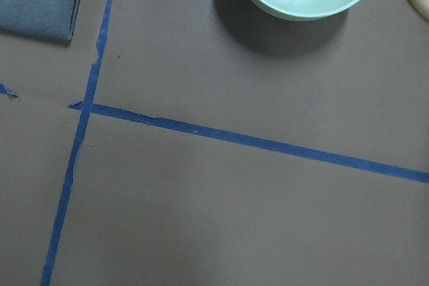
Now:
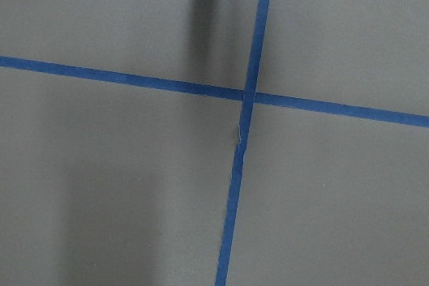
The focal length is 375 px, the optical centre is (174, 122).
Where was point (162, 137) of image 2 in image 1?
[402, 224]
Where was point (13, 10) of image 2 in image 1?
[261, 94]
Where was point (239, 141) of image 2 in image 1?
out of view
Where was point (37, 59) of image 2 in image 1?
[283, 141]
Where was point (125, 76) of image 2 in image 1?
[368, 164]
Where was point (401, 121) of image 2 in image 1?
out of view
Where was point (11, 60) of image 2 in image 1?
[257, 140]
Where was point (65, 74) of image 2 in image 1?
[309, 157]
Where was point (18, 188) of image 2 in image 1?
[258, 265]
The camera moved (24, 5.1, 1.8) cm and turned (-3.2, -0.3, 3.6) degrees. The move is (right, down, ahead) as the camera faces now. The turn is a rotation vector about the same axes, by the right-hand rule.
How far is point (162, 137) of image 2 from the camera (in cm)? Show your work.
Match in image 1: (402, 224)
Lens distortion: small
With the camera's turn undone = (402, 224) rotated by (3.2, 0.3, -3.6) degrees = (407, 188)
Disparity in x = 407 - 162 = 245 px
Pixels from centre = 407 - 174 = 233 px
Depth = (focal length × move right - pixels from centre × move ahead) / disparity = (375 × 24 - 233 × 1.8) / 245 = (9000 - 419.4) / 245 = 8580.6 / 245 = 35.0 cm
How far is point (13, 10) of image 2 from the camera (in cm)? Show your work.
Match in image 1: (261, 94)
Lens distortion: small
With the camera's turn undone = (261, 94) rotated by (3.2, 0.3, -3.6) degrees = (261, 67)
Disparity in x = 261 - 13 = 248 px
Pixels from centre = 261 - 174 = 87 px
Depth = (focal length × move right - pixels from centre × move ahead) / disparity = (375 × 24 - 87 × 1.8) / 248 = (9000 - 156.6) / 248 = 8843.4 / 248 = 35.7 cm
